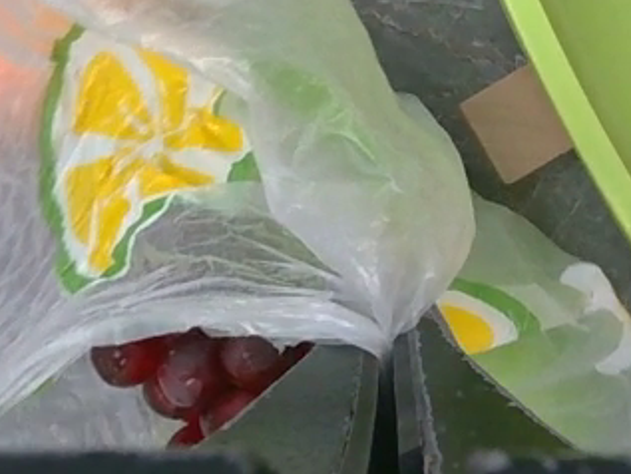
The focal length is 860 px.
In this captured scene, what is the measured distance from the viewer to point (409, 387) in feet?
0.314

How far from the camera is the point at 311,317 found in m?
0.123

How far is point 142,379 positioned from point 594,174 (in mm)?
140

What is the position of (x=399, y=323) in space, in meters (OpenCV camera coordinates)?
(0.012, 0.012, 0.118)

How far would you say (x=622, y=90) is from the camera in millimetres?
287

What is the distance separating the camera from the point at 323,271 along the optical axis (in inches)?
5.34

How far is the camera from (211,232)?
0.147 m

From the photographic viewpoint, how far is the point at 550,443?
0.072 m

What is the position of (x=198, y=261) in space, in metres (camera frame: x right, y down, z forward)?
(-0.019, 0.004, 0.145)

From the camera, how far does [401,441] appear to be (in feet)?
0.280

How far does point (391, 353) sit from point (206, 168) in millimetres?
59

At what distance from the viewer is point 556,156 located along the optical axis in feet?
0.870

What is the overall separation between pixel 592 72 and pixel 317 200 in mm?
186

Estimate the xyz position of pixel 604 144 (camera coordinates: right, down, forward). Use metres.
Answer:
(0.075, -0.024, 0.215)

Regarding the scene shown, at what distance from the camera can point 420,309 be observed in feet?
0.413
